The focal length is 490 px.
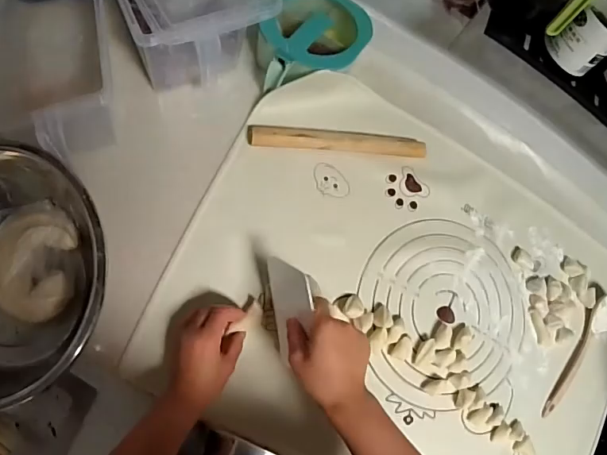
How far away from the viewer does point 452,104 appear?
73.5cm

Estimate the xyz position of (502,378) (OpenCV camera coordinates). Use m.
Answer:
(0.286, 0.203, 0.629)

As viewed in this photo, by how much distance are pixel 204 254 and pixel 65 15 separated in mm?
422

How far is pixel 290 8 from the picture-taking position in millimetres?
634

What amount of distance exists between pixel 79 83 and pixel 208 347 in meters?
0.437

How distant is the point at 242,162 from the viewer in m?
0.629

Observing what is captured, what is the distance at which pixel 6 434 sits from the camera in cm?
64.2

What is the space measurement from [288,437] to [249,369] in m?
0.096

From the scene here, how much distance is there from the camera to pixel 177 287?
1.887 ft

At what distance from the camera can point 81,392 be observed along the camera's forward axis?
52.4 cm

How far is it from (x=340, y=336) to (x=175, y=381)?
18.4cm

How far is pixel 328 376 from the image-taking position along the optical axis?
451 millimetres

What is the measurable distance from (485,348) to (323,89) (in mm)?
420

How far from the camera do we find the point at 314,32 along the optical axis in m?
0.623

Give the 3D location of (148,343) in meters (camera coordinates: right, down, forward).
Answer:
(-0.182, 0.135, 0.545)

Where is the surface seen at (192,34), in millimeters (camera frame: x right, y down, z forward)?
(-116, -218, 505)

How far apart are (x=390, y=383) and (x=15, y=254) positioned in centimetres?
48.4

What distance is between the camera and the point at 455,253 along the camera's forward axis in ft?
2.155
